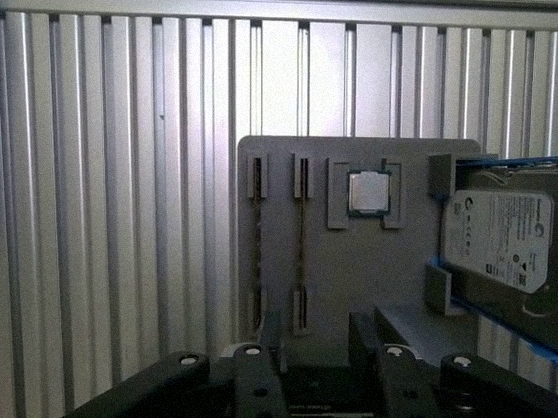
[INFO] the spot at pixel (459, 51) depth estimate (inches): 12
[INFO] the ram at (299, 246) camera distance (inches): 12
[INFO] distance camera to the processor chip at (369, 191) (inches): 12
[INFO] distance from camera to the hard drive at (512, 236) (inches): 9
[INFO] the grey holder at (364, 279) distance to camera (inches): 13
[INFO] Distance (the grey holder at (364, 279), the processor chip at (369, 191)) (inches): 3
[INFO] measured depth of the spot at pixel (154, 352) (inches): 13
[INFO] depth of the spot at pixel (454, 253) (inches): 11
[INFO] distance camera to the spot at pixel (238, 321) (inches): 13
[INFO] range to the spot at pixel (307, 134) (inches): 12
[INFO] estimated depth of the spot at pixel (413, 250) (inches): 13
